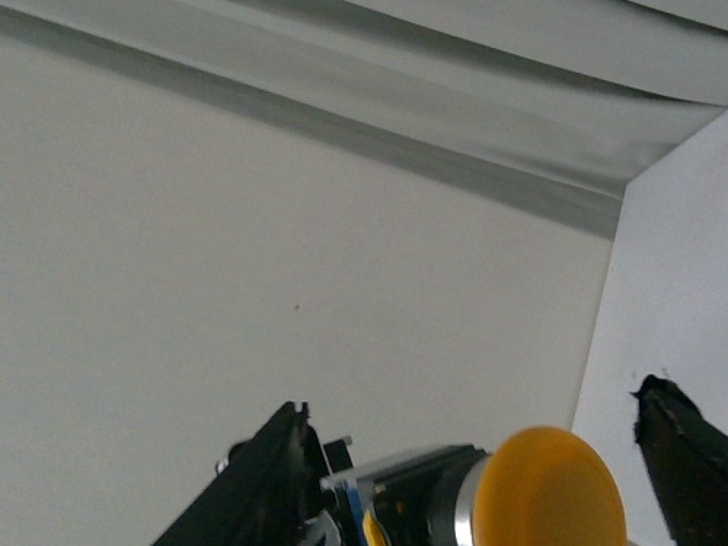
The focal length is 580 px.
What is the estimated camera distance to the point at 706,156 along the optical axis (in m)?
0.640

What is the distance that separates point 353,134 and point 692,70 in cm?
46.2

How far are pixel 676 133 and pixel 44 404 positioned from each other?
90.6cm

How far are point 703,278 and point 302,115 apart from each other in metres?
0.584

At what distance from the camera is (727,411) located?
482mm

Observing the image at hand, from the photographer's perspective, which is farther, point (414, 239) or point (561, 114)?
point (414, 239)

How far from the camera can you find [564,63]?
59.3 centimetres

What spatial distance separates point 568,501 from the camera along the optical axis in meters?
0.092

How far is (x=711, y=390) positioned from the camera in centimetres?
51.3

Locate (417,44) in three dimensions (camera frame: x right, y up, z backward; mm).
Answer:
(59, 250, -632)

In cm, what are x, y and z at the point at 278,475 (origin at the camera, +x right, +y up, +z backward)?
(-1.2, -2.9, -8.4)

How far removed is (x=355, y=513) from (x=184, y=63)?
855mm

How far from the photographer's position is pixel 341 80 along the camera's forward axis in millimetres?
777

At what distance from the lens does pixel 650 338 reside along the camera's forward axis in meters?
0.654

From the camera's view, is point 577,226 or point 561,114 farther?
point 577,226

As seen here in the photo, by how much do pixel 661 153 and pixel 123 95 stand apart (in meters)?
0.765

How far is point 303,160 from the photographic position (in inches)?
33.98

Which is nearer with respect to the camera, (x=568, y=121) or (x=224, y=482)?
(x=224, y=482)

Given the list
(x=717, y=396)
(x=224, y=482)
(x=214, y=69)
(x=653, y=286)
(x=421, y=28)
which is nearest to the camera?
(x=224, y=482)

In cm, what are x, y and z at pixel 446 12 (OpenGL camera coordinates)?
(8.0, 25.4, -56.0)

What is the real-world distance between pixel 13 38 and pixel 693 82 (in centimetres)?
92.2

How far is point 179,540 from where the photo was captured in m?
0.070

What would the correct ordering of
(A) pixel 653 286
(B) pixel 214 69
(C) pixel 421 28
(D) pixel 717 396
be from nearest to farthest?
(D) pixel 717 396, (C) pixel 421 28, (A) pixel 653 286, (B) pixel 214 69
